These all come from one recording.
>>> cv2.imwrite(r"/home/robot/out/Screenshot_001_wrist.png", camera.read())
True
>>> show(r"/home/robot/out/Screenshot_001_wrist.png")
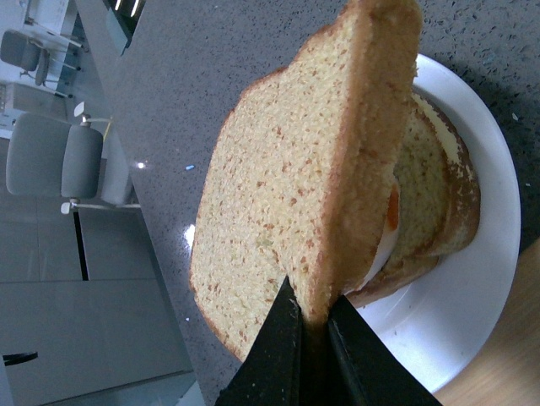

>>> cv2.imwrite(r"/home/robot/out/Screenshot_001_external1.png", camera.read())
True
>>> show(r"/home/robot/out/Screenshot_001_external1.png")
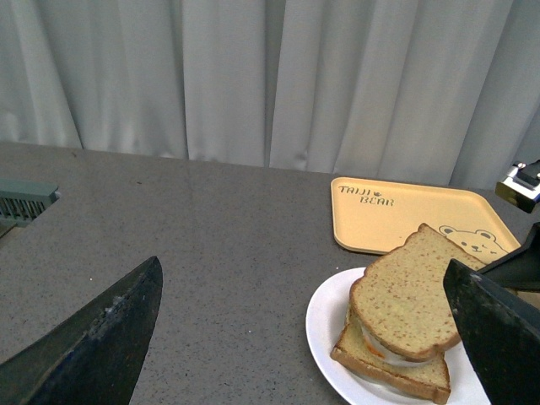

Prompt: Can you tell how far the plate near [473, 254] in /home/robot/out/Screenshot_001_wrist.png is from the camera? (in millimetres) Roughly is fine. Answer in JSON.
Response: {"answer_mm": 138}

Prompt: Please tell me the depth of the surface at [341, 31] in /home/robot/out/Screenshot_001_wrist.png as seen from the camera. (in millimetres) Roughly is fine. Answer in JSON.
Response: {"answer_mm": 89}

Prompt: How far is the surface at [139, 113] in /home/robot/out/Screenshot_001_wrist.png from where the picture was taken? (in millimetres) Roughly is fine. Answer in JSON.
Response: {"answer_mm": 532}

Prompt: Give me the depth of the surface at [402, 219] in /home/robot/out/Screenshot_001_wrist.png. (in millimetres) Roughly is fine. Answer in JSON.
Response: {"answer_mm": 138}

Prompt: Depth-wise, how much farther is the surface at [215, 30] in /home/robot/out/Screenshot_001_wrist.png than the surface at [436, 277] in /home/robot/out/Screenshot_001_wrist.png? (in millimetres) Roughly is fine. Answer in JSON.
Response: {"answer_mm": 218}

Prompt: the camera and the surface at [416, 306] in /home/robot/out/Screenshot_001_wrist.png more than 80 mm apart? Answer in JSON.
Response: {"answer": true}

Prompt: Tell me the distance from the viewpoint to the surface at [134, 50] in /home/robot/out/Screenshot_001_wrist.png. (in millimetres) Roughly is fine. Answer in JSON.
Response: {"answer_mm": 584}

